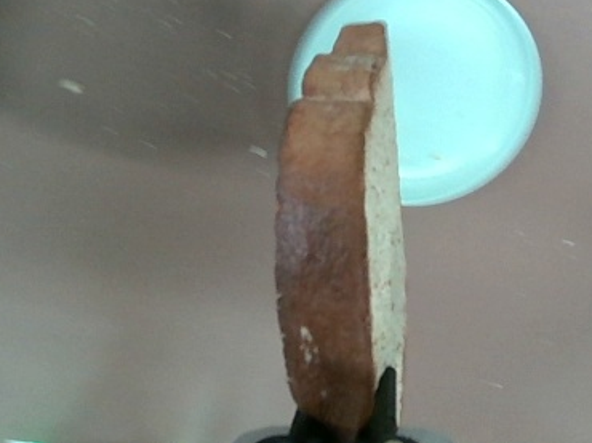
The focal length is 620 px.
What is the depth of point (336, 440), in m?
0.13
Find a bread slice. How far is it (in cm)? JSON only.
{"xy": [340, 271], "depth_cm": 11.7}
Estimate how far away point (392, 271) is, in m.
0.15
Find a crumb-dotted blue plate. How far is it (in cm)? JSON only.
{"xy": [464, 48], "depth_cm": 51.3}
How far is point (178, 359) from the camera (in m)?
0.62
